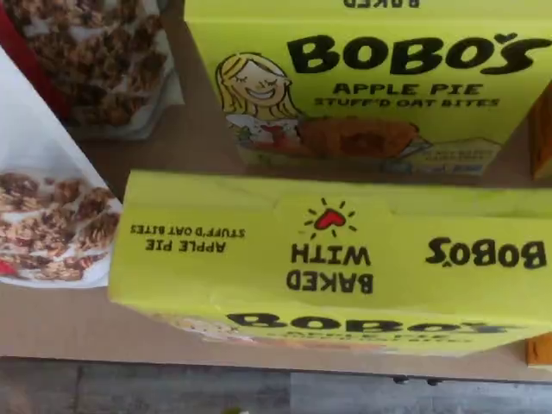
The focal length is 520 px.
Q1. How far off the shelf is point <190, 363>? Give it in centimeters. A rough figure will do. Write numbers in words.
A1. zero centimetres

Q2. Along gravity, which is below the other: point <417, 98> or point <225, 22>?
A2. point <417, 98>

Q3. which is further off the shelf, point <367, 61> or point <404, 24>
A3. point <404, 24>

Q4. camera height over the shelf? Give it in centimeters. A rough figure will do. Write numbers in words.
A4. thirty-three centimetres

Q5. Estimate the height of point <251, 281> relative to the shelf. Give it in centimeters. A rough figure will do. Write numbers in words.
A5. fifteen centimetres

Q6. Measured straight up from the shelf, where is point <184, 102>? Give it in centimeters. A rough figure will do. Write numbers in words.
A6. zero centimetres

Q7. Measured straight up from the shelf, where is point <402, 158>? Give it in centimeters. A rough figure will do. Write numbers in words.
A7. three centimetres

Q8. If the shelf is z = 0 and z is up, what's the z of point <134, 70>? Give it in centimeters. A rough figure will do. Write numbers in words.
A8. six centimetres

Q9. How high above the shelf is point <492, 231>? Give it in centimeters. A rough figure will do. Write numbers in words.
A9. fifteen centimetres

